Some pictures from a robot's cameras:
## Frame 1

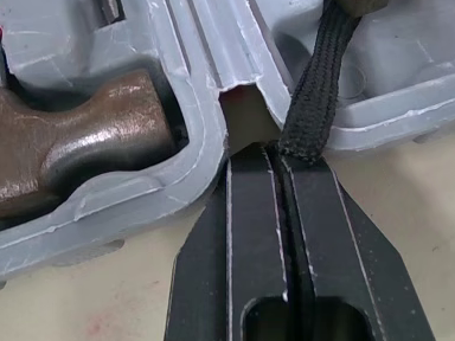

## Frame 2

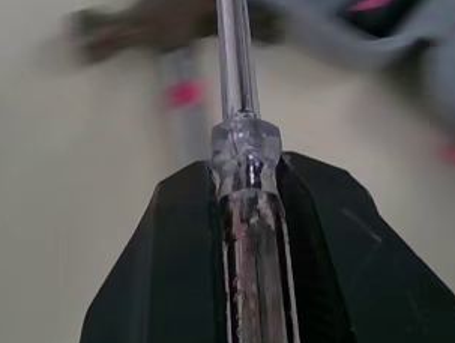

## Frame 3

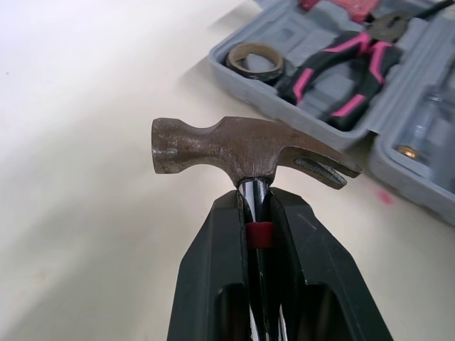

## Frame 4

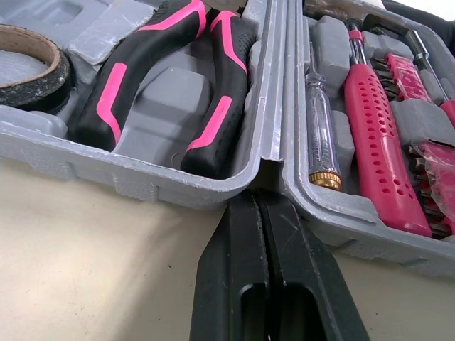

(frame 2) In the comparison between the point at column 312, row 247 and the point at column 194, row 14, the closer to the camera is the point at column 312, row 247.
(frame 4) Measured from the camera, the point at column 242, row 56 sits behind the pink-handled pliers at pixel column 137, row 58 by 0.021 m.
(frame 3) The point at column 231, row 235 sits 0.070 m from the camera.
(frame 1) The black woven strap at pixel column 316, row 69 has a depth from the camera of 0.086 m.
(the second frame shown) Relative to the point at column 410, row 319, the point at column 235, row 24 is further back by 0.047 m.
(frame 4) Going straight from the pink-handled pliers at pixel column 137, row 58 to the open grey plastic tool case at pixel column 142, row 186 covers 0.051 m.
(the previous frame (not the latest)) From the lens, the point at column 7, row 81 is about 0.190 m away.
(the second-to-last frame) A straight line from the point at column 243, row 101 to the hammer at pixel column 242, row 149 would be 0.096 m long.
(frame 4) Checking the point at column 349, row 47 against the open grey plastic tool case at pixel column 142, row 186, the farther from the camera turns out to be the point at column 349, row 47.
